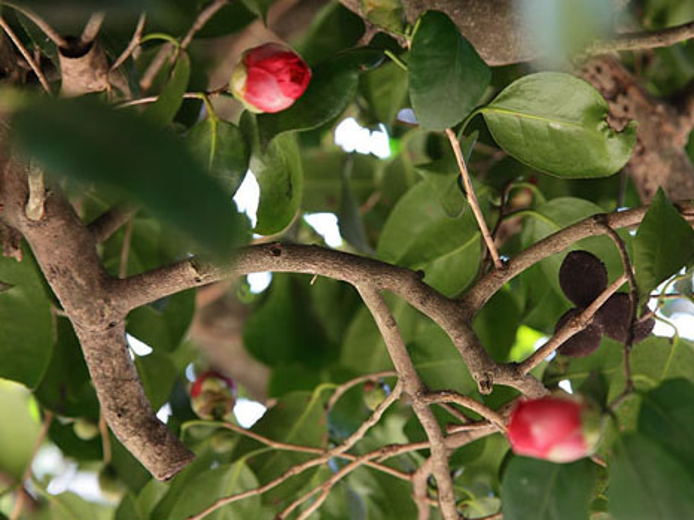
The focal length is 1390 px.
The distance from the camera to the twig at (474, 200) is 60.7cm.
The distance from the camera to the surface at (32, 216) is 60.9cm.
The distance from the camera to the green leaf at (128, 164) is 38.9cm.
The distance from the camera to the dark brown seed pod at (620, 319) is 61.6cm.
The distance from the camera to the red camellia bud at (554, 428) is 50.4cm.
